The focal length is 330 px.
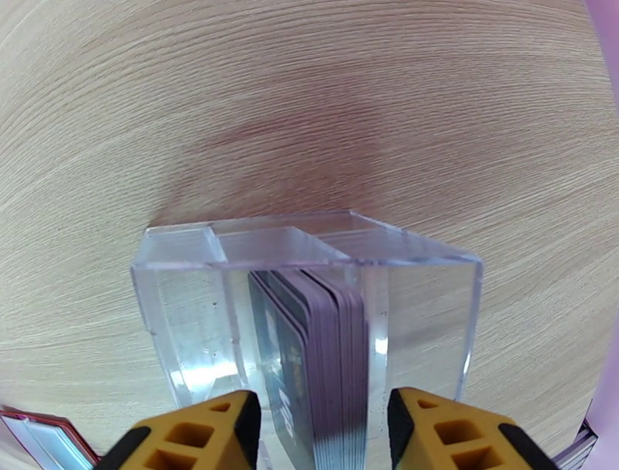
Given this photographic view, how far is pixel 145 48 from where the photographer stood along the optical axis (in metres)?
0.107

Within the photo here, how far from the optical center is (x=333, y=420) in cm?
7.5

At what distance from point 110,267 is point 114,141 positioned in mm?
60

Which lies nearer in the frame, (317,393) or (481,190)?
(317,393)

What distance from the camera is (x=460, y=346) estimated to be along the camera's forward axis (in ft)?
0.508

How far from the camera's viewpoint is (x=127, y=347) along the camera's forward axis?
0.143 metres

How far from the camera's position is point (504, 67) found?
120 mm

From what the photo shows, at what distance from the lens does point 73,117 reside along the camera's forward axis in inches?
4.37

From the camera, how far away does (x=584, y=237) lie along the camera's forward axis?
0.483 feet

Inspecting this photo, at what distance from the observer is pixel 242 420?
73 mm

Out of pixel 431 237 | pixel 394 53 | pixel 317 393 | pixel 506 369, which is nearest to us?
pixel 317 393

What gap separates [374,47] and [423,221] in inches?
3.09

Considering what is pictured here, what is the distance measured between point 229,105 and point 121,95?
5.4 centimetres

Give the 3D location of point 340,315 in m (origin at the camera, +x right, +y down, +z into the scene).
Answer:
(0.004, 0.016, 0.072)

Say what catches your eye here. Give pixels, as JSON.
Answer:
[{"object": "clear case", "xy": [186, 309]}]

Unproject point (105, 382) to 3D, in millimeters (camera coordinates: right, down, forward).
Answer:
(-131, 84, 148)

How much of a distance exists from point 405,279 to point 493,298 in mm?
54

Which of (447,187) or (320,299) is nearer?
(320,299)
